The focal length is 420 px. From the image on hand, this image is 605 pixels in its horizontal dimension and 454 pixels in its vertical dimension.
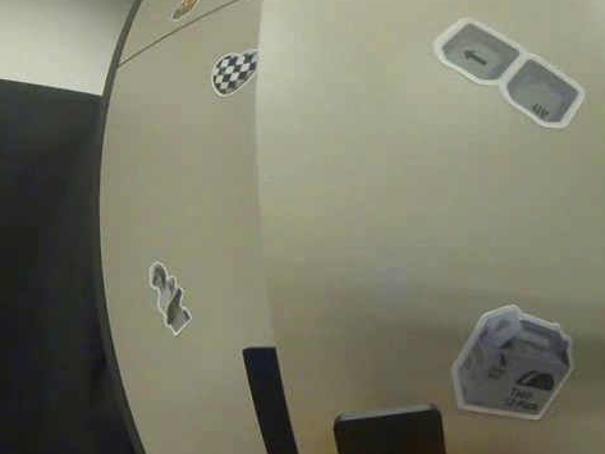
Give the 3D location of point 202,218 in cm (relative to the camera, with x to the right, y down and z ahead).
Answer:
(-7.3, -0.9, 29.4)

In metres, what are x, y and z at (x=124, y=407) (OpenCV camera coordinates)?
(-0.184, 0.180, 0.338)

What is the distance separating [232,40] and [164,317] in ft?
0.84

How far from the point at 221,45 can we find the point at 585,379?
0.37m

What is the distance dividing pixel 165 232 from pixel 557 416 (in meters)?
0.30

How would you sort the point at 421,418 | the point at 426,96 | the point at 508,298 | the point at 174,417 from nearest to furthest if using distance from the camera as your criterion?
the point at 421,418, the point at 508,298, the point at 426,96, the point at 174,417

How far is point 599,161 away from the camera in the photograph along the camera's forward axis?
14.9 cm

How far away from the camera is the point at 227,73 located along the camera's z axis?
12.02 inches

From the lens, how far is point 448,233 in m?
0.18

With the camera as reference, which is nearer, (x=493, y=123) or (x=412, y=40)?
(x=493, y=123)

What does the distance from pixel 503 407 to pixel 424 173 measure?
0.431 feet

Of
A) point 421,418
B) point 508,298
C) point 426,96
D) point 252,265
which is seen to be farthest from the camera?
point 252,265

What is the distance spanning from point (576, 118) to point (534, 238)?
0.07 metres

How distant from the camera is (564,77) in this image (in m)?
0.16

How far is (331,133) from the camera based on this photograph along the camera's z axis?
205mm

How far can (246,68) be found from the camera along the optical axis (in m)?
0.30

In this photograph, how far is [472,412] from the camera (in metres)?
0.16

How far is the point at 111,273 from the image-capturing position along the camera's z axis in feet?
1.14

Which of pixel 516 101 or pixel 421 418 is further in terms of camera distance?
pixel 516 101

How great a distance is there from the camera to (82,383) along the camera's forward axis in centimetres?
92.4

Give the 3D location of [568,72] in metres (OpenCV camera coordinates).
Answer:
(0.118, -0.094, 0.157)

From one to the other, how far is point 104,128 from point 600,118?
1.394 feet

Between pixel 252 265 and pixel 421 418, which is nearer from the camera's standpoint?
pixel 421 418
